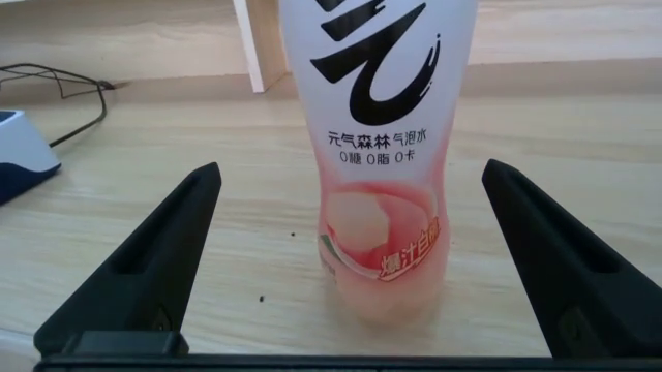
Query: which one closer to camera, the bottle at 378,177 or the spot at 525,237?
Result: The spot at 525,237
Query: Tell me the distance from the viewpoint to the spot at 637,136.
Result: 286 mm
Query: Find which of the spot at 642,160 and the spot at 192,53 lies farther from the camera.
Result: The spot at 192,53
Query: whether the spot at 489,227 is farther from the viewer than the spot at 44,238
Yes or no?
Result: No
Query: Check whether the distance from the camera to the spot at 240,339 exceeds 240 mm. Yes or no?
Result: No
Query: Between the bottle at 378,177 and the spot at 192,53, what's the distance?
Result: 588 mm
